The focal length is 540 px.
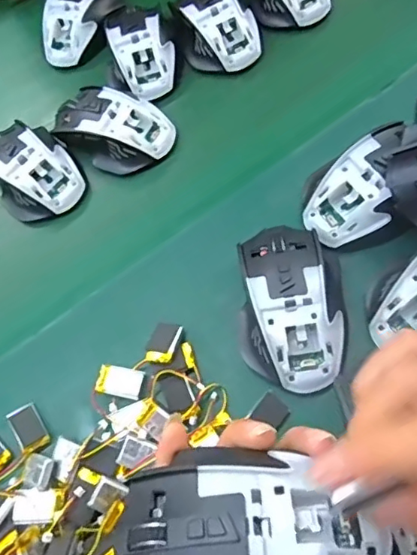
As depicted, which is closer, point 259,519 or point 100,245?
point 259,519

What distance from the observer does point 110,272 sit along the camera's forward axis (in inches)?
17.83

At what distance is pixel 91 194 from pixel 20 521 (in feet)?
0.87

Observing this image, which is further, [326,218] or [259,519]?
[326,218]

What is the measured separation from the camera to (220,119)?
1.583 feet

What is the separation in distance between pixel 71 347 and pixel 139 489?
7.53 inches

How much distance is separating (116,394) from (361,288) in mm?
191

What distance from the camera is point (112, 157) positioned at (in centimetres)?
46.8

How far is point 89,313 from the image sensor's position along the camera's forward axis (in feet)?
1.44

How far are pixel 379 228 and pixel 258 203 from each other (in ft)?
0.33

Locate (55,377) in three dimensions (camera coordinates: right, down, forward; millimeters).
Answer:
(-118, 77, 415)

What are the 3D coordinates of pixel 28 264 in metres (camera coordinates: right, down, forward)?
(-0.158, -0.011, 0.466)

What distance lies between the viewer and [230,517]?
0.22 metres

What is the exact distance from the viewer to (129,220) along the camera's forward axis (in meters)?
0.47

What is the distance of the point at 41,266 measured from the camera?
465mm

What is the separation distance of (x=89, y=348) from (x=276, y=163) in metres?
0.22

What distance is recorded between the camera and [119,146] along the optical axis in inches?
17.99

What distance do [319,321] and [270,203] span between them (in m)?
0.12

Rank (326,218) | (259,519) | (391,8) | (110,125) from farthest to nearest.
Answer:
(391,8) > (110,125) > (326,218) > (259,519)

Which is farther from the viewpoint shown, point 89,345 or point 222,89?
point 222,89

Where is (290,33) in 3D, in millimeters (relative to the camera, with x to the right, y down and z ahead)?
(79, -236, 507)

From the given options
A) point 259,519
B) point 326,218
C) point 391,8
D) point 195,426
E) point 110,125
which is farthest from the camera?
point 391,8

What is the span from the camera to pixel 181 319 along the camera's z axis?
419 millimetres
